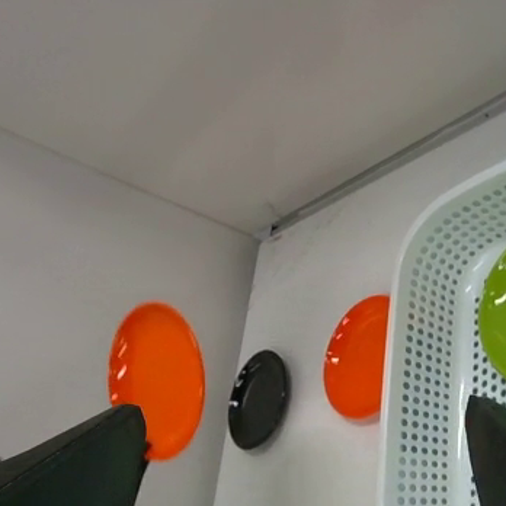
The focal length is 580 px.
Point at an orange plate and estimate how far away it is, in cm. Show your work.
Location: (154, 362)
Edge pixels: (156, 303), (156, 460)
Span in the image = 460 − 303 = 157 px
Physical span ≈ 14.9 cm
Depth = focal length × physical span ÷ span in the image = 580 × 14.9 ÷ 157 = 55.0 cm
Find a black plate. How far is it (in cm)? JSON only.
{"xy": [258, 403], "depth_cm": 85.2}
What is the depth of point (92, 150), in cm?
87.9
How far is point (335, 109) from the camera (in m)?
0.726
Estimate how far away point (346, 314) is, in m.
0.730
